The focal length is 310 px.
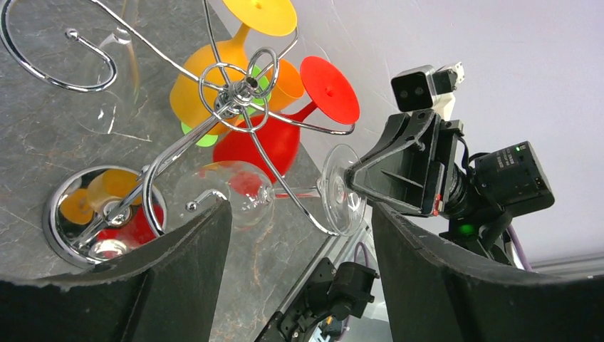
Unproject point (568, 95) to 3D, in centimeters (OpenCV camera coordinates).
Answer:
(46.0, -13.4, 53.7)

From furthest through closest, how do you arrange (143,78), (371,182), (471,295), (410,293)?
(143,78), (371,182), (410,293), (471,295)

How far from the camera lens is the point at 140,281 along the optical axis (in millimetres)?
67

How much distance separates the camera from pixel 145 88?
0.534 m

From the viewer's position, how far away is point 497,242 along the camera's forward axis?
13.77 inches

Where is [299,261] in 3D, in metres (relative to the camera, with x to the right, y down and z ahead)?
(-0.016, 0.187, 0.641)

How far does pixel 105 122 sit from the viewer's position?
0.464m

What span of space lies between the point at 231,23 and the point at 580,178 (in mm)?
830

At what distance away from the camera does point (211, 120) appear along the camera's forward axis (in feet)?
0.738

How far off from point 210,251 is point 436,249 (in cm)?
7.9

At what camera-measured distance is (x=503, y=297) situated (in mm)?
52

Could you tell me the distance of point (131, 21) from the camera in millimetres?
563

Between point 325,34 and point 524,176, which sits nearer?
point 524,176

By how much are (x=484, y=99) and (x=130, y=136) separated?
2.114 ft

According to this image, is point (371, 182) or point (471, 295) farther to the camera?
point (371, 182)

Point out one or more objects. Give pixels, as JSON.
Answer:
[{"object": "red glass", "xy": [327, 78]}, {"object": "clear wine glass", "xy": [238, 201]}, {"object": "wine glass rack", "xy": [236, 91]}]

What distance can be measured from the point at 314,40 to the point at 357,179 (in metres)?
0.560

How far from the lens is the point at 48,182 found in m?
0.388
